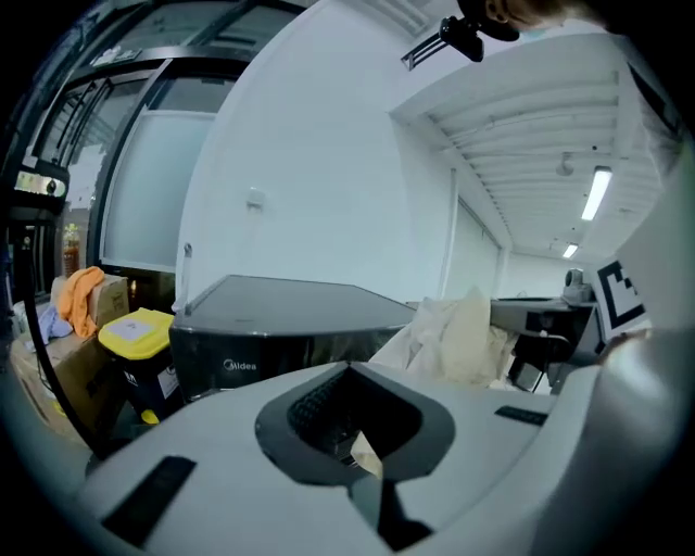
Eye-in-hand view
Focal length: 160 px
**Question:** How far away does the spot at (429, 202) sit from the point where this was shot? I need it in inches. Return JSON.
**Answer:** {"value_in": 56.9}

**Question:** Give an estimate of the distance between the spot at (420, 260) and the spot at (416, 138). I need it in inches. Return JSON.
**Answer:** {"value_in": 48.2}

**Question:** How far does the spot at (355, 249) lie from the point of view of this shot? I need it in inches. Return JSON.
**Answer:** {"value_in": 44.3}

